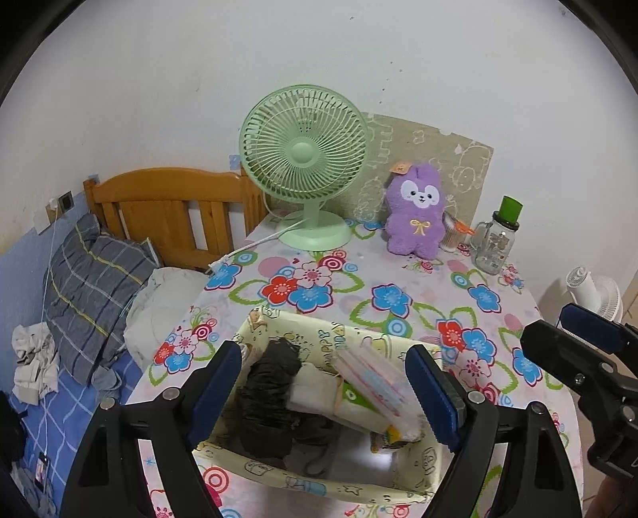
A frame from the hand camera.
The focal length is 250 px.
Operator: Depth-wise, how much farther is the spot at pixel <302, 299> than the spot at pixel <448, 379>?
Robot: That's about 31.9 cm.
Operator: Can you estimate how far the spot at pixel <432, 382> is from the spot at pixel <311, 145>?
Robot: That's roughly 35.8 cm.
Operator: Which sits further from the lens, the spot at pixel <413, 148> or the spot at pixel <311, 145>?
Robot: The farther one is the spot at pixel <413, 148>.
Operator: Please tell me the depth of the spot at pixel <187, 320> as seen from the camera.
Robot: Roughly 34.2 cm from the viewpoint.
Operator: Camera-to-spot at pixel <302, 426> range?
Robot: The camera is 19.4 cm from the spot at pixel <302, 426>.
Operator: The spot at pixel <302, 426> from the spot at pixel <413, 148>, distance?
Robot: 59.3 cm
